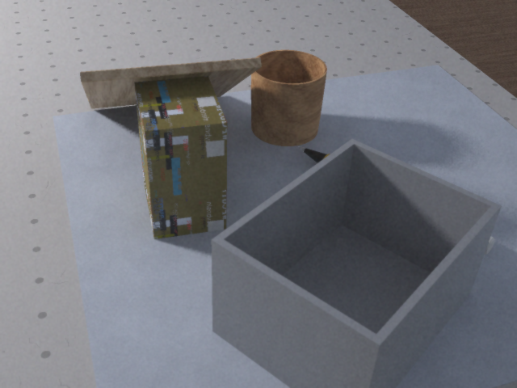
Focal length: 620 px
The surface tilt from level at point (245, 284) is 90°.
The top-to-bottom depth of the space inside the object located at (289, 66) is 4.9 cm.
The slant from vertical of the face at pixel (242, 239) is 0°.
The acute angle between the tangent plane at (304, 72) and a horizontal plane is 89°.
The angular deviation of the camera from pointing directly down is 52°.
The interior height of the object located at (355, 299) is 5.9 cm.
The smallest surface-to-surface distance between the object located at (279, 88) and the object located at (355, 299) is 8.7 cm.
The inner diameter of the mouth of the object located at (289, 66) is 5.1 cm.
